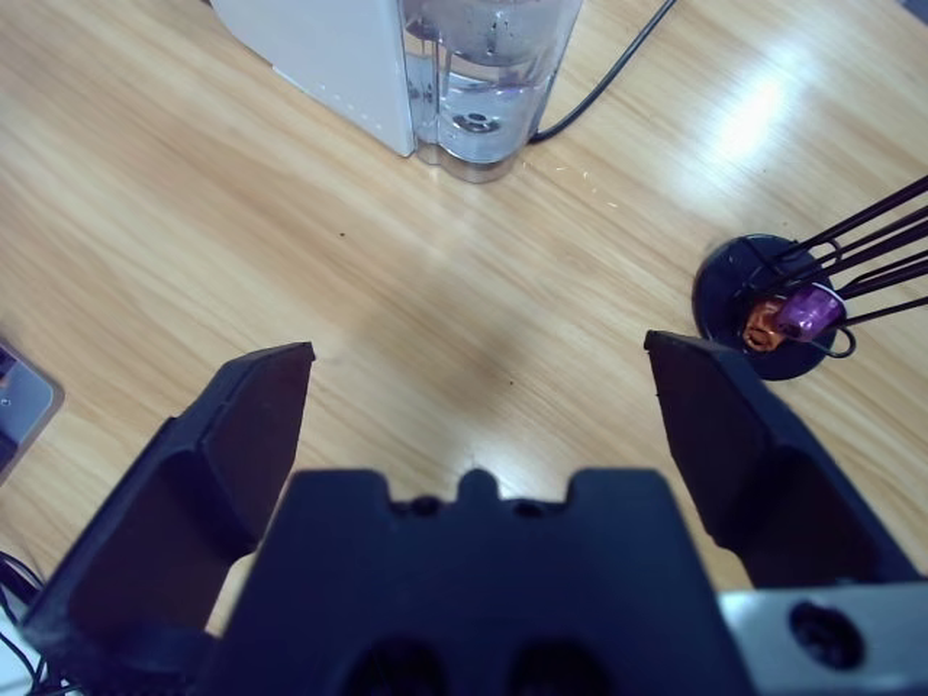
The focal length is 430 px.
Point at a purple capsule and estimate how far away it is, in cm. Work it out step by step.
Position in the image: (817, 305)
Edges: (794, 293), (821, 330)
Size in the image = sqrt((821 - 794)**2 + (330 - 293)**2) = 46 px
Actual size ~ 2.7 cm
Distance from the camera = focal length * actual size / size in the image = 430 * 2.7 / 46 = 25.2 cm
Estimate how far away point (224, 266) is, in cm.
30.0
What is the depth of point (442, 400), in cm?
29.9
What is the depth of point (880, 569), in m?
0.053
